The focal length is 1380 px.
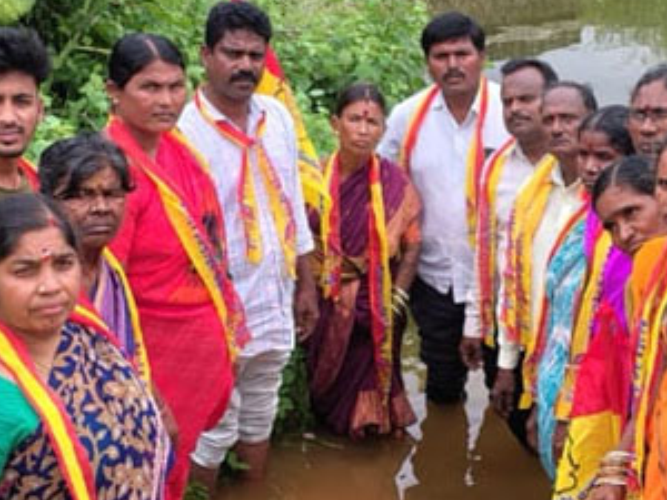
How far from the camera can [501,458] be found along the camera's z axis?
5376 mm

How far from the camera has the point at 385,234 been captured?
16.9 ft

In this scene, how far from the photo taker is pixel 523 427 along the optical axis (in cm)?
528

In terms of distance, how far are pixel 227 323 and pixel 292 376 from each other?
1216 mm

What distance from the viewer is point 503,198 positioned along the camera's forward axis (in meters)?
4.91

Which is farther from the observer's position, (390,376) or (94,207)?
(390,376)

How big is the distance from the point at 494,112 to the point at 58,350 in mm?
2843

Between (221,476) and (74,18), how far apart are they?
94.7 inches

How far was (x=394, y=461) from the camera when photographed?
5.32 meters

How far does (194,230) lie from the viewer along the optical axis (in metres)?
4.04

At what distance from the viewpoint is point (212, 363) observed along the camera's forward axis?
13.8ft

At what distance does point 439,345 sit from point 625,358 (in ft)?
6.93

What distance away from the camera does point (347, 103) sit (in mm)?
4993

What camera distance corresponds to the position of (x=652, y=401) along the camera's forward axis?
10.2ft

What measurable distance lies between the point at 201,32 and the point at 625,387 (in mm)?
4057

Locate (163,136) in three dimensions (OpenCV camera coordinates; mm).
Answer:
(-502, -335, 4098)

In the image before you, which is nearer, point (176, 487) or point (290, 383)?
point (176, 487)

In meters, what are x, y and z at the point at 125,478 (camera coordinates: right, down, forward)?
(-0.40, 0.45, 2.70)

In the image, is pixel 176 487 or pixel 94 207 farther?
pixel 176 487

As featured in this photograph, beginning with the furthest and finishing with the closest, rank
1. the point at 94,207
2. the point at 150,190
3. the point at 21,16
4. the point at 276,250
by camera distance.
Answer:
1. the point at 21,16
2. the point at 276,250
3. the point at 150,190
4. the point at 94,207

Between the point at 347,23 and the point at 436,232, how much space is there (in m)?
2.45

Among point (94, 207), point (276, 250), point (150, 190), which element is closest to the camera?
point (94, 207)

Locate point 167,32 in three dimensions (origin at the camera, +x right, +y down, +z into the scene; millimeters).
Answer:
(-806, -1061, 6744)
